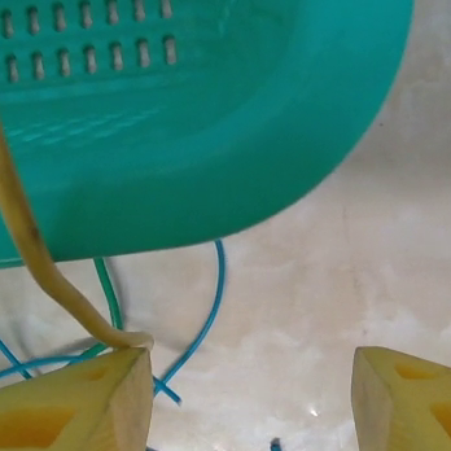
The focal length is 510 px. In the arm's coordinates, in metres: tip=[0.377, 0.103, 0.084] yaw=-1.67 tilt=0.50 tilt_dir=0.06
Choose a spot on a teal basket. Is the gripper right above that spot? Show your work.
Teal basket: at (288, 57)
Where the gripper would land: (269, 295)
Gap right in the picture ≈ 0.007 m
Gap up in the picture ≈ 0.049 m
Picture right, in the arm's axes = (cos(yaw), sin(yaw)) = (cos(-1.67), sin(-1.67)) = (-0.099, -0.995)
Picture up, in the arm's axes = (-sin(yaw), cos(yaw)) = (0.995, -0.099)
Move = gap right × picture right + gap up × picture up = 0.007 × (-0.099, -0.995) + 0.049 × (0.995, -0.099) = (0.048, -0.012) m
New position = tip + move = (0.377, 0.103) + (0.048, -0.012) = (0.425, 0.091) m
Length of the move = √(0.048² + (-0.012)²) = 0.049 m
Lined up (within 0.02 m)? 0.049 ≥ 0.02, so no
